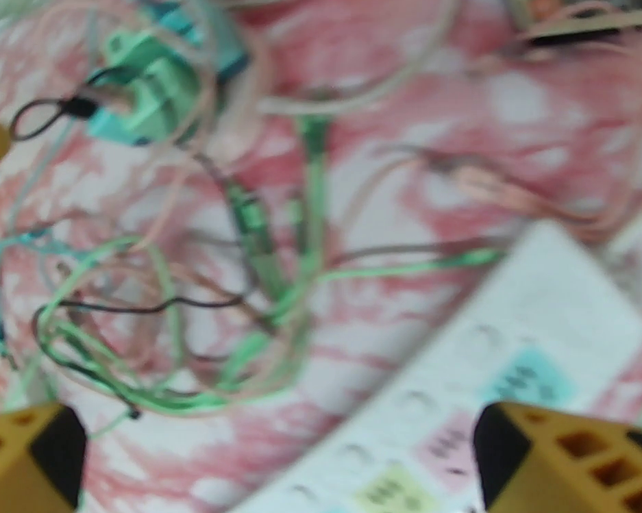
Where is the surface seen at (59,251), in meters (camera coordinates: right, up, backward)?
(-0.225, 0.001, -0.350)

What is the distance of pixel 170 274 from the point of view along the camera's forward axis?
0.291 metres

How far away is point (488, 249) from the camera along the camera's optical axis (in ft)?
0.704

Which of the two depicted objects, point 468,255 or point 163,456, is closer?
point 468,255

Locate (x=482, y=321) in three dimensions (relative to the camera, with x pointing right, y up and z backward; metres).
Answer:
(0.069, -0.029, -0.187)

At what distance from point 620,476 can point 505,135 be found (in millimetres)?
183

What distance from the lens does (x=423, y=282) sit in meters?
0.228

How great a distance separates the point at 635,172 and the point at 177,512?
371mm

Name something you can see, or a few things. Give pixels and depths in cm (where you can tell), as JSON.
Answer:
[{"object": "messy wires", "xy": [279, 304]}, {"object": "white power strip", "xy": [484, 366], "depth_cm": 18.6}]

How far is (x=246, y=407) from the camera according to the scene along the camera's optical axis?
0.885 feet

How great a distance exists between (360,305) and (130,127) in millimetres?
152

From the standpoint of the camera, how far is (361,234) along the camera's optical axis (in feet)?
0.792

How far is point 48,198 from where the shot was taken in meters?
0.359

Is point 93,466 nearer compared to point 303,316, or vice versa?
point 303,316

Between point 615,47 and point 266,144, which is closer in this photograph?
point 615,47

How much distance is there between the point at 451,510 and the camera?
0.188 m

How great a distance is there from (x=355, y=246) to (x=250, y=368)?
97 mm

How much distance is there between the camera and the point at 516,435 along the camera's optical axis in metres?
0.080
